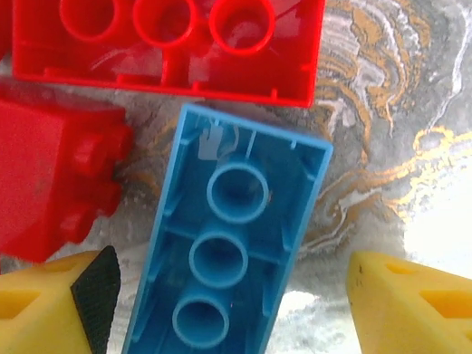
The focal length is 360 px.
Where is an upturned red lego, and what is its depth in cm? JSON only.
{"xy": [169, 15], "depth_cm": 8.7}
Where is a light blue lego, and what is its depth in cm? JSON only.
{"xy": [229, 254], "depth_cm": 8.5}
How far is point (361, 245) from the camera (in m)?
0.10
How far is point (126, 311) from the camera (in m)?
0.11
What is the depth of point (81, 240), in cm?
7.9
